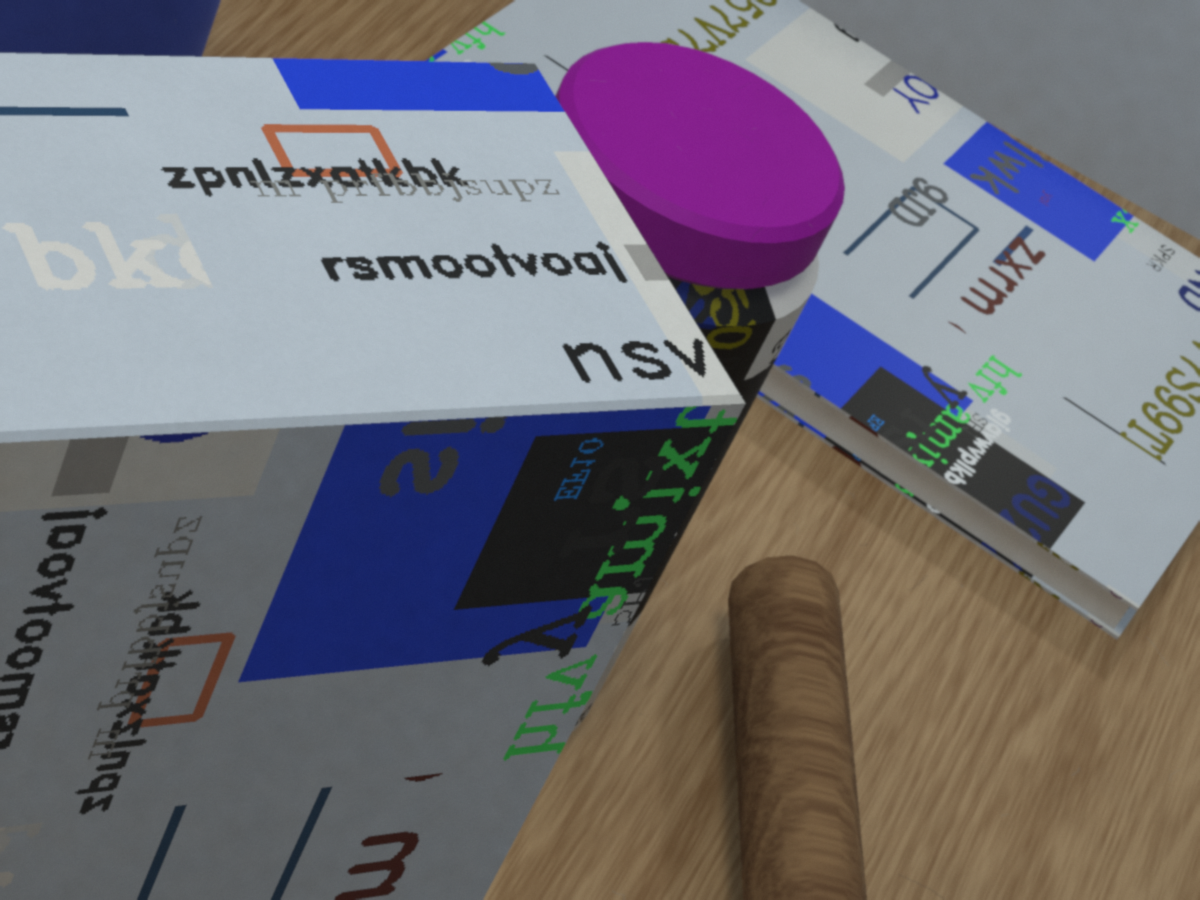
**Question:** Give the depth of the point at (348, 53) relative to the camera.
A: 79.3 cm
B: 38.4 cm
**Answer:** A

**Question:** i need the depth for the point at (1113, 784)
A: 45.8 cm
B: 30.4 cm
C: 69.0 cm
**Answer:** C

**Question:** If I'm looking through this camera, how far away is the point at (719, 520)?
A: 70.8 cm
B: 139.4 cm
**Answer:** A

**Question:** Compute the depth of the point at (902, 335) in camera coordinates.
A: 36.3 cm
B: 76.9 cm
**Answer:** B

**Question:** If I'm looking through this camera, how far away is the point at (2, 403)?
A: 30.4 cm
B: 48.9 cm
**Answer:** A

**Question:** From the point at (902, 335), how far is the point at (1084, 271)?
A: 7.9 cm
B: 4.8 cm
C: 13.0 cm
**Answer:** A

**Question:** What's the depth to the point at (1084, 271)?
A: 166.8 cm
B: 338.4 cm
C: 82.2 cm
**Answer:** C

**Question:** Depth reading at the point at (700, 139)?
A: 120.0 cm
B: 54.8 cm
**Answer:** B

